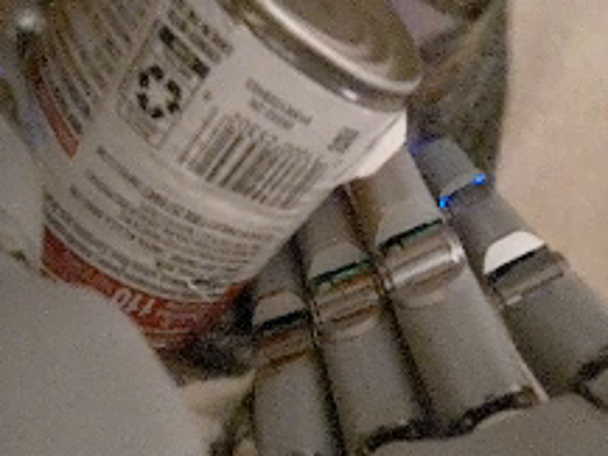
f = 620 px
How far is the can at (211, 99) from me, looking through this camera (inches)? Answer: 3.6 inches
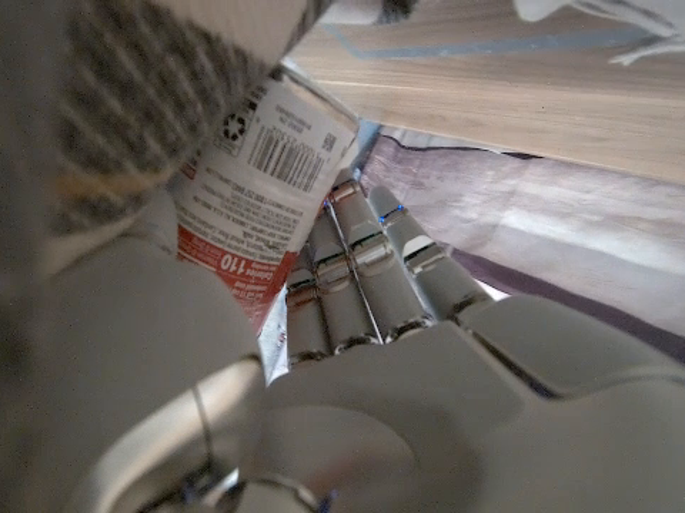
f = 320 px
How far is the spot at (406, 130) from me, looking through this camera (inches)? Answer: 29.5 inches
